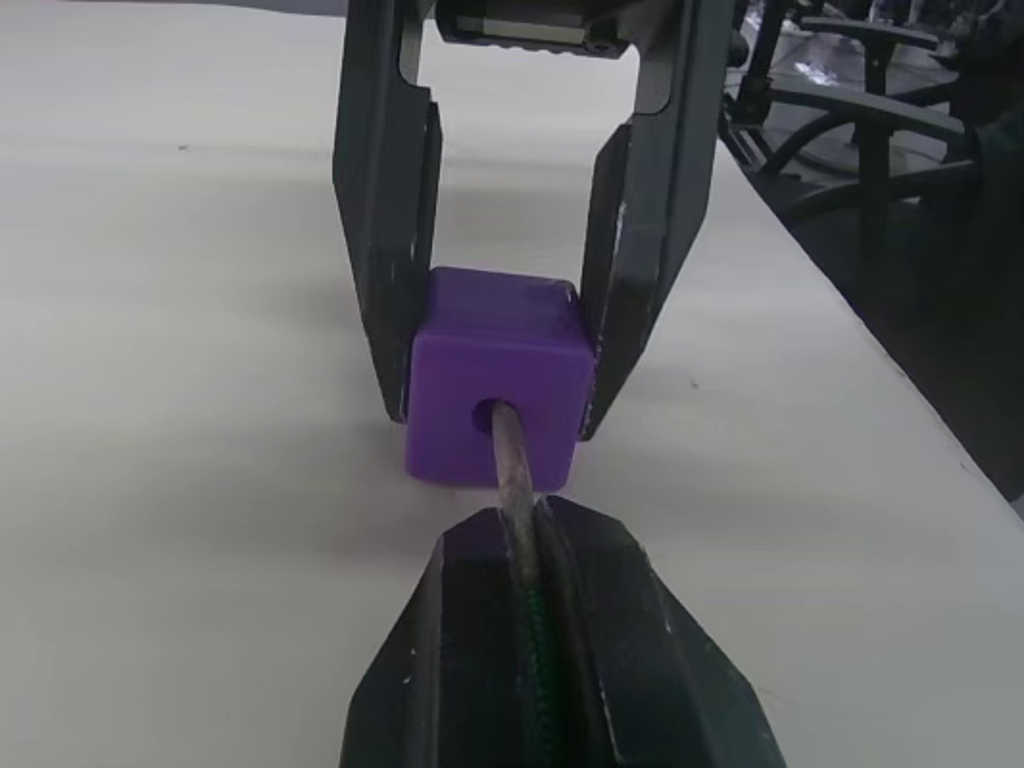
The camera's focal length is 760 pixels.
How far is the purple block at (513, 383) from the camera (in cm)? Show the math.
Actual size ≈ 2.8 cm
Endpoints: (409, 372), (590, 391)
Size in the image = sqrt((590 - 409)^2 + (391 - 372)^2) = 182 px
Distance = focal length * actual size / size in the image = 760 * 2.8 / 182 = 11.7 cm
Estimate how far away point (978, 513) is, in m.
0.142
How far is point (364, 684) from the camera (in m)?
0.067
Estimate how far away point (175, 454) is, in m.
0.139
